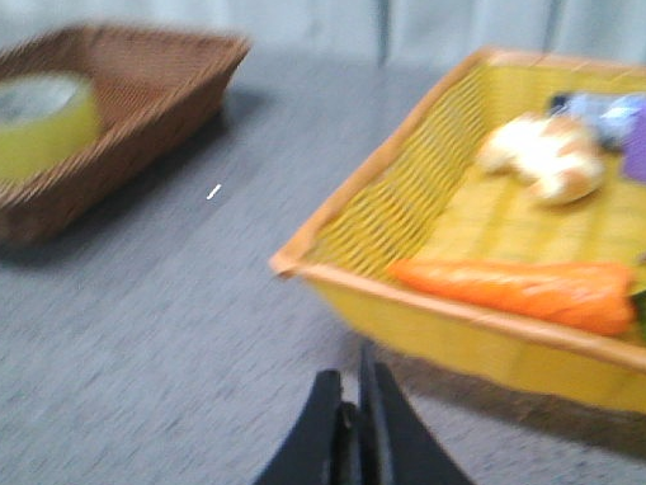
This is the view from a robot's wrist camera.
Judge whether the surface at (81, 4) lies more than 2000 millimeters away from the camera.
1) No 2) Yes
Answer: 1)
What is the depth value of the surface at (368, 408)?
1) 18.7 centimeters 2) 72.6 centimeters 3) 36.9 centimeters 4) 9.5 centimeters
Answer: 4)
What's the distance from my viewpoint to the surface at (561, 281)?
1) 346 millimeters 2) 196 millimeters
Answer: 1)
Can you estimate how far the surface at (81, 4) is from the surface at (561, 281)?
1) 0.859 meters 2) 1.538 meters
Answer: 1)
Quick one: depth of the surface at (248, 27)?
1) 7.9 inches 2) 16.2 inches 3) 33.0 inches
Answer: 3)
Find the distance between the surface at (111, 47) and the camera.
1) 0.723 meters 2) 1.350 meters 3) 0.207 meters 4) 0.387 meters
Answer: 1)
